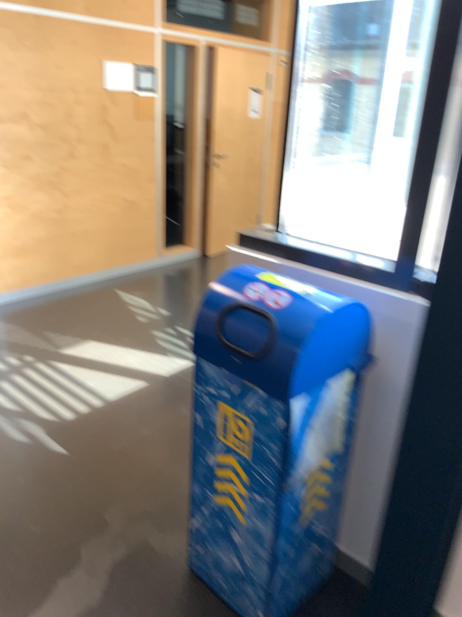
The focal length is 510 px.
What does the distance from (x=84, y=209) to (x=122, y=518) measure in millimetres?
2918

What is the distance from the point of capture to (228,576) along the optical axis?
1634mm

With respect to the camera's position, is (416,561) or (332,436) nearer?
(416,561)

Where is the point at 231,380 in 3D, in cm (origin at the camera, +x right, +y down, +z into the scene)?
(0, 22, 141)

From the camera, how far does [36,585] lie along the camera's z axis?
1717mm

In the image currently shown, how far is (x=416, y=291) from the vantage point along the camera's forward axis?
1364mm

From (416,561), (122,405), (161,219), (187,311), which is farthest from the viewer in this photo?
(161,219)

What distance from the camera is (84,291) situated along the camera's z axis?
4258 millimetres

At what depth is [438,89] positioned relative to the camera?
4.29 feet

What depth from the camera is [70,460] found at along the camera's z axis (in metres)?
2.32

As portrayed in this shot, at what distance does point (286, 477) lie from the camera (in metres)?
1.34

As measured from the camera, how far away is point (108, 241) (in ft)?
15.0

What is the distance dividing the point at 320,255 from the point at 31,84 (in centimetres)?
301

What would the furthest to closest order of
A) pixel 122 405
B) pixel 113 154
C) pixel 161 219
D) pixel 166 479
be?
pixel 161 219
pixel 113 154
pixel 122 405
pixel 166 479

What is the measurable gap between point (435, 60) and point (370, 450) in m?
1.13

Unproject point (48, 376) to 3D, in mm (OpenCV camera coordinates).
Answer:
(-1068, 435, 3002)

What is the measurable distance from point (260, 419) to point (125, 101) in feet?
12.1

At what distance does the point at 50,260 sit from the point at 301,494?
3337 millimetres

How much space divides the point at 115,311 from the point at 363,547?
2701 mm

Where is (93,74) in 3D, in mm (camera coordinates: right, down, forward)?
(-1077, -1792, 4043)

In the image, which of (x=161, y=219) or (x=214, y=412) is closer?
(x=214, y=412)

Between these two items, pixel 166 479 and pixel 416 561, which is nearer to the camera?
pixel 416 561

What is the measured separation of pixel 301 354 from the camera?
49.4 inches
